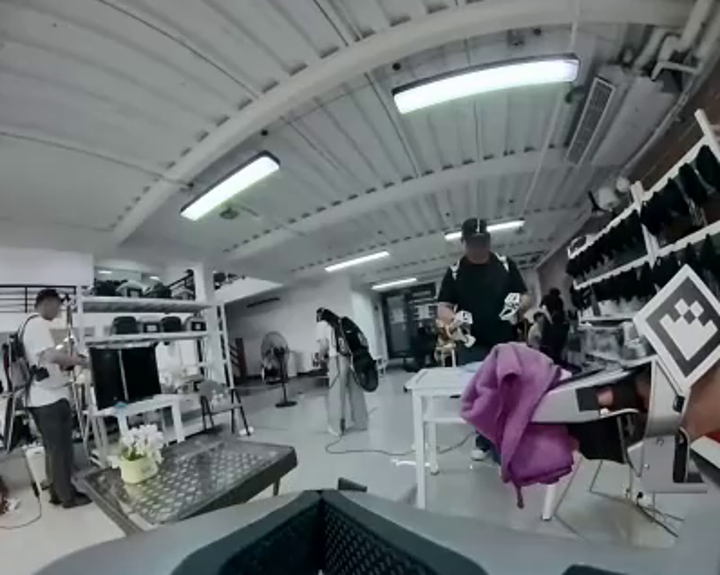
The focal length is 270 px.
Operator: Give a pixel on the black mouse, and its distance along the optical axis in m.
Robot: Black mouse not found
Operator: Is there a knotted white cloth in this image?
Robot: No
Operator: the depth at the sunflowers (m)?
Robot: Not found
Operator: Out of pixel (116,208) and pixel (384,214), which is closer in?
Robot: Pixel (116,208)
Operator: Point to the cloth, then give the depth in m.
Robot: (512,411), 0.2 m
